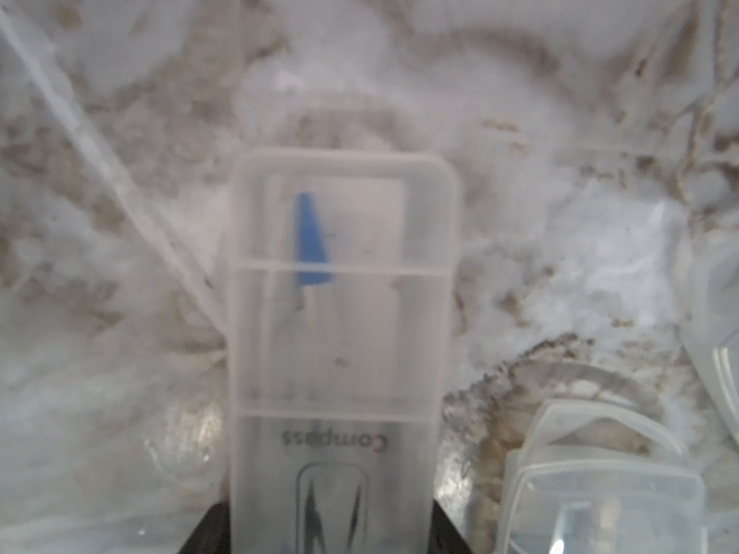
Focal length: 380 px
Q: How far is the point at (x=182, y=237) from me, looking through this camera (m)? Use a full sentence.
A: From the viewpoint of this photo, the point at (x=182, y=237) is 0.08 metres away.
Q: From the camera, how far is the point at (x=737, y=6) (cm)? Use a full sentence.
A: The point at (x=737, y=6) lies at roughly 9 centimetres from the camera.
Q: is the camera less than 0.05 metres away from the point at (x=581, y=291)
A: no
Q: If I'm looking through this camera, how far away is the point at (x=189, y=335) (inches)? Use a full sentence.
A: Measured from the camera, the point at (x=189, y=335) is 3 inches away.
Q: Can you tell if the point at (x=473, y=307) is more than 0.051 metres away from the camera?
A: yes
